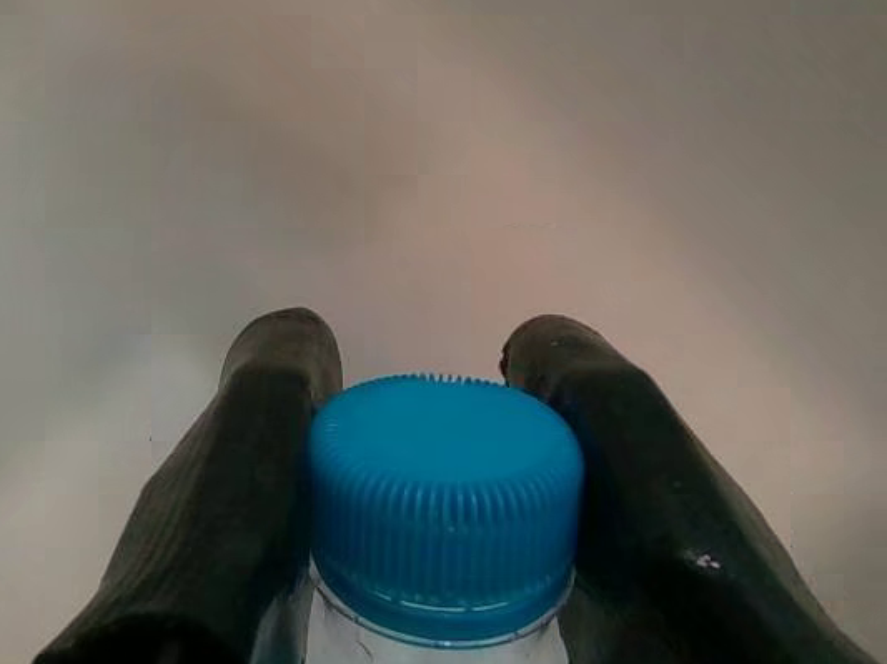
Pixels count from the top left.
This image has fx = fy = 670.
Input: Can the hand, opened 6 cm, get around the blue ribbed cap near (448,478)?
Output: yes
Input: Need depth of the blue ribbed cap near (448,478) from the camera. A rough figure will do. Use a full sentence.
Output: From where the picture was taken, the blue ribbed cap near (448,478) is about 6 cm away.
